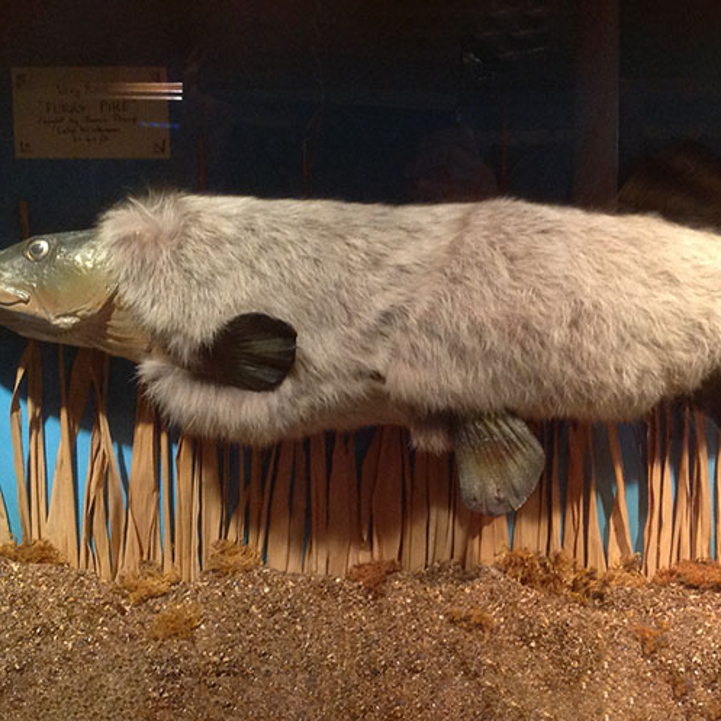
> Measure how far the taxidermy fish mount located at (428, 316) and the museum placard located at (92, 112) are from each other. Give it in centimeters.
That's roughly 31 centimeters.
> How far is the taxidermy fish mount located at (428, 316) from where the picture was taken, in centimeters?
66 centimeters, roughly.
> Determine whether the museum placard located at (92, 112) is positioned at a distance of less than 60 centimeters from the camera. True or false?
False.
